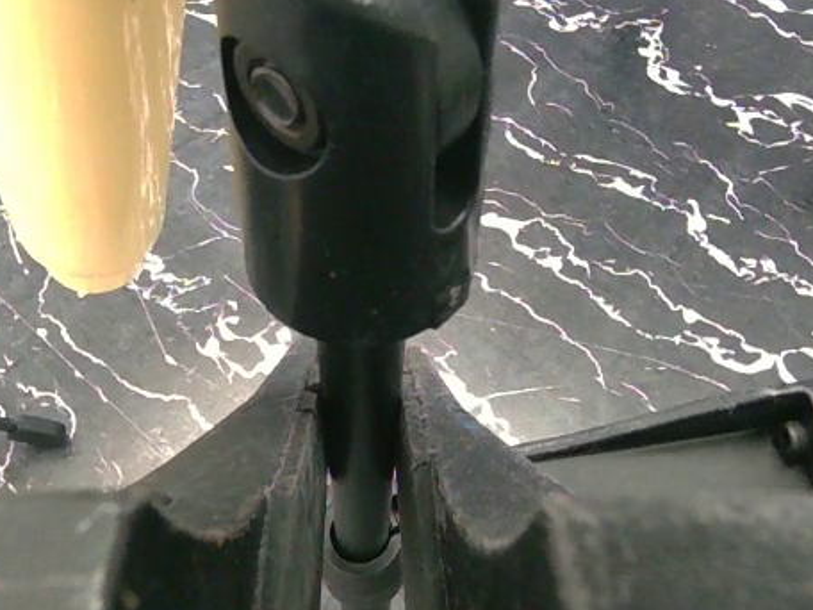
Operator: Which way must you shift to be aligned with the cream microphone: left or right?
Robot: left
